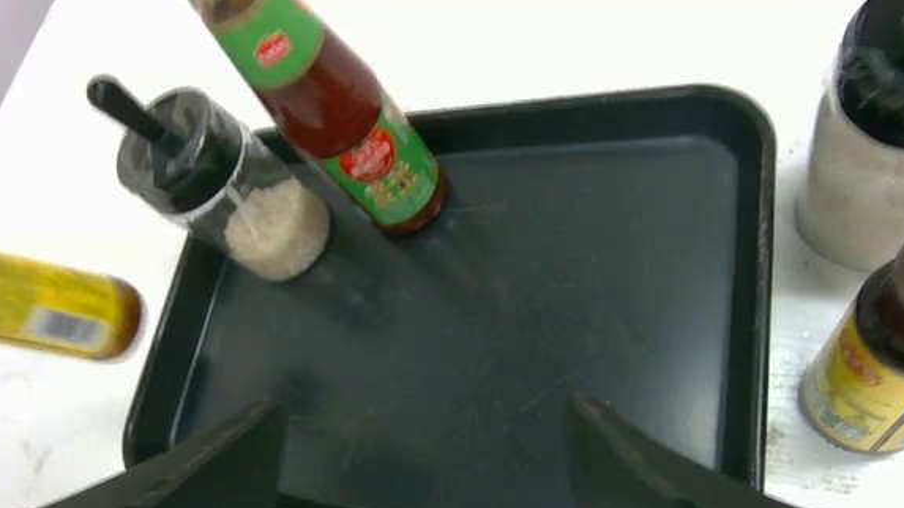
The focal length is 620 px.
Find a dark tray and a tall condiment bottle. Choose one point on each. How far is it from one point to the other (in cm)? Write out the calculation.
Dark tray: pixel (592, 261), depth ≈ 31.4 cm
Tall condiment bottle: pixel (325, 103), depth ≈ 26.8 cm
Difference across the image ≈ 14.1 cm
Depth difference = 31.4 − 26.8 = 4.6 cm
Straight-line distance = √(difference across the image² + depth difference²) = √(14.1² + 4.6²) = 14.8 cm
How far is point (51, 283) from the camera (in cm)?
27.1
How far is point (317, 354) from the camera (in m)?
0.362
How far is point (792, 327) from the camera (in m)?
0.268
